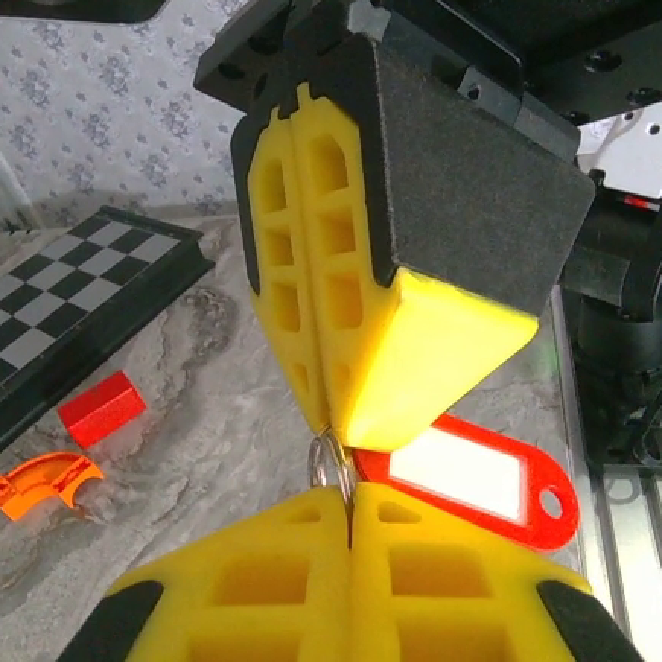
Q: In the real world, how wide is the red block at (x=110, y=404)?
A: Best guess: 3.7 cm.
